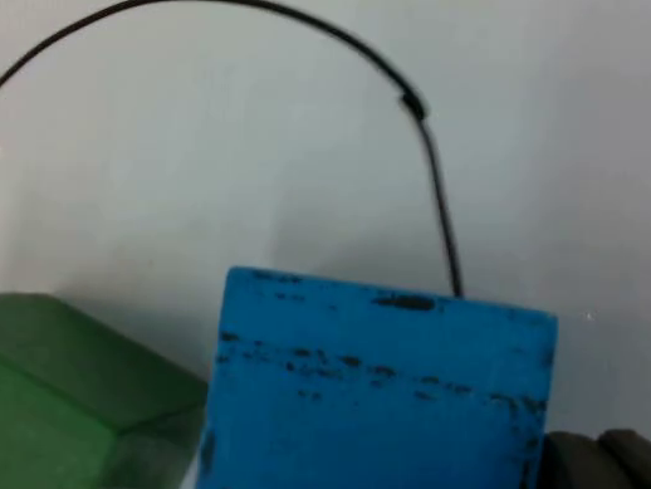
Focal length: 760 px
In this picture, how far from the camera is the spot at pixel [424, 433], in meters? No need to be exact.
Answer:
Approx. 0.11 meters
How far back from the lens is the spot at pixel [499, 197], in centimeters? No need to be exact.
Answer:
Approx. 16 centimeters
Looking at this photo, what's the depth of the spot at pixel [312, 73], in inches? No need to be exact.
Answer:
Approx. 7 inches
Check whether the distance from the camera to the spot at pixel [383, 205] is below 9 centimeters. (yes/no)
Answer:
No
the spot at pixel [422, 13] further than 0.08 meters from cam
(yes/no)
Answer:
Yes
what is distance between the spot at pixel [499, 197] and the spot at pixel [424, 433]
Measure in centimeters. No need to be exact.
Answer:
Approx. 7 centimeters
